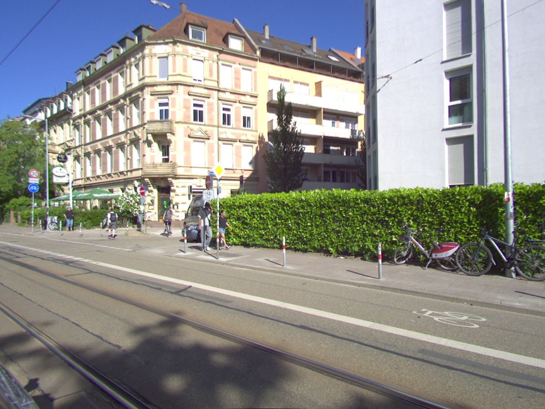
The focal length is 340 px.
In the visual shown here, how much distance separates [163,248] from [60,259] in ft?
14.9

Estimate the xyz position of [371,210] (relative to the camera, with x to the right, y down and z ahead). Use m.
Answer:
(2.83, 0.17, 9.73)

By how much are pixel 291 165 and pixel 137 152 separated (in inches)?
564

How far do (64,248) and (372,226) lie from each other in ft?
44.0

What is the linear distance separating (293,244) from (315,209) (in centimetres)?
150

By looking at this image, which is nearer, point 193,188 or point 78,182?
point 193,188

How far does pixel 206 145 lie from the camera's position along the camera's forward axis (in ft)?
97.8

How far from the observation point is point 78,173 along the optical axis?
39.3 m

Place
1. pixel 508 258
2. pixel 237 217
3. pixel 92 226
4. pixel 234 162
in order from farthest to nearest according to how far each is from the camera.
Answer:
1. pixel 234 162
2. pixel 92 226
3. pixel 237 217
4. pixel 508 258

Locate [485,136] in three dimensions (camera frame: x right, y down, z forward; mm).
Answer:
(8063, -2499, 12920)

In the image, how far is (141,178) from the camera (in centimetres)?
2779

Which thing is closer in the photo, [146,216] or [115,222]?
[115,222]

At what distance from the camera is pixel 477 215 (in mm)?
8095

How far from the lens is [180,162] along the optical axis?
28.7m

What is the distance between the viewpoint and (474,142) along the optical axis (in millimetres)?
13178

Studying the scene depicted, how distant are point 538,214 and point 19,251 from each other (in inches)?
705

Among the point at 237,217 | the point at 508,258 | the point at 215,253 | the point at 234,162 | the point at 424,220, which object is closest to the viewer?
the point at 508,258

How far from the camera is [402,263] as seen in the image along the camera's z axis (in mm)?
8718

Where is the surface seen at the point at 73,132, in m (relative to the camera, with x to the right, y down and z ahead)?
(-23.34, -8.16, 39.64)

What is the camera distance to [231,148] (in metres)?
31.2

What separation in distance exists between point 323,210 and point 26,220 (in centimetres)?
3177

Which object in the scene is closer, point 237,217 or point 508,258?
point 508,258

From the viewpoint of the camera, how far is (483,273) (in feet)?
24.7
